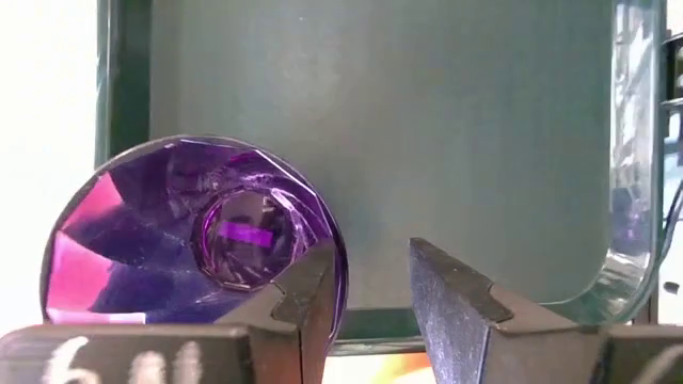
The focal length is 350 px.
**How far into the scene is pixel (160, 95), counting from the camera? Roughly is fine.**
I'd say 21cm.

**Of pixel (558, 188) and pixel (96, 50), which one is farther from the camera?**
Pixel (558, 188) is more distant.

**Estimate how far from the lens pixel (68, 157) is. Roughly is fine.**
21cm from the camera.

**Which is at less depth: pixel (38, 145) or pixel (441, 286)?**
The closer one is pixel (441, 286).

**Distance of pixel (654, 307) from the lens? Roughly is fine.**
The depth is 24cm.

**In the actual world, pixel (160, 95) is how far from pixel (38, 145)? Roughly is fine.**
Around 8cm.

